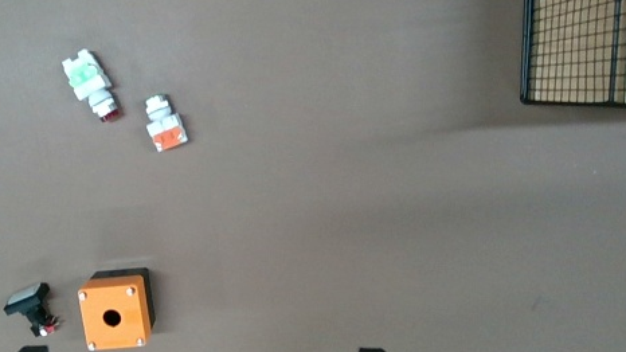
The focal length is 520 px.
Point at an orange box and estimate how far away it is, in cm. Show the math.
Position in the image: (117, 309)
Edge pixels: (81, 313), (152, 305)
Size in the image = √((152 − 81)² + (313 − 305)²) = 71 px
True size ≈ 8.3 cm
Depth = focal length × true size / size in the image = 520 × 8.3 / 71 = 60.8 cm
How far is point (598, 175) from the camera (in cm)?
62.2
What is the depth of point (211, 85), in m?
0.621
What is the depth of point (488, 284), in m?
0.651
